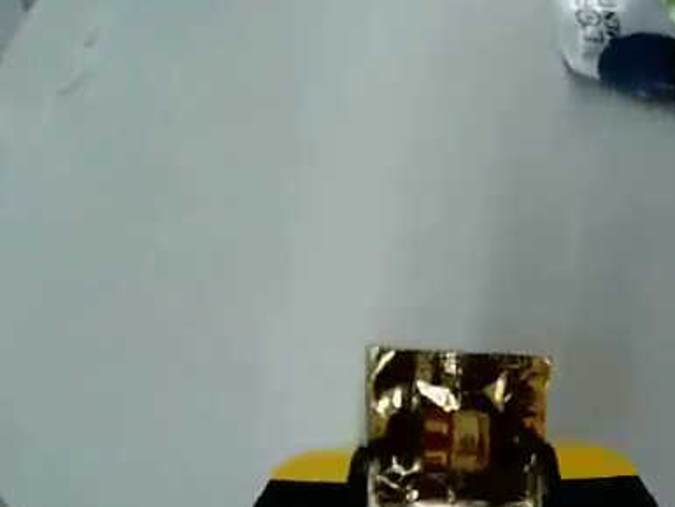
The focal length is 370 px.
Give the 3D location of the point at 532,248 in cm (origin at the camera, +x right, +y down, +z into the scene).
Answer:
(6.4, -0.3, 11.2)

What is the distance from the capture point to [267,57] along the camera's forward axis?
15.6 centimetres

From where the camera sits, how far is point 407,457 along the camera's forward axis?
0.112m

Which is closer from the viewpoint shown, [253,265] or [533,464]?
[533,464]

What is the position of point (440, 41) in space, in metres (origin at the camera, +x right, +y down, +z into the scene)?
(0.036, -0.089, 0.132)

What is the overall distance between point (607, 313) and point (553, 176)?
0.053 m

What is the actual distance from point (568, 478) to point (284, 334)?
0.339 ft

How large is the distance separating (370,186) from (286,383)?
7.7 centimetres

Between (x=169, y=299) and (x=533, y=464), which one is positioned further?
(x=169, y=299)

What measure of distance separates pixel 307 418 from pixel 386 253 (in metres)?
0.066

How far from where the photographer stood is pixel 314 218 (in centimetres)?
13.6

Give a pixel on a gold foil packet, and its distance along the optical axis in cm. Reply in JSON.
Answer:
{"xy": [458, 430], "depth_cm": 10.8}

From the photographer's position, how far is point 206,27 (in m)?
0.175

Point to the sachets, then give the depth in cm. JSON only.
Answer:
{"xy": [670, 34], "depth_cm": 9.7}

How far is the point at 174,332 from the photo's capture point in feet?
0.492

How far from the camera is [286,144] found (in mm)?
144

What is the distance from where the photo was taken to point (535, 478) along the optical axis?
0.096 metres

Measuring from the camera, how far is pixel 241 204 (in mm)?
146

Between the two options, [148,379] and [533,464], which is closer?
[533,464]
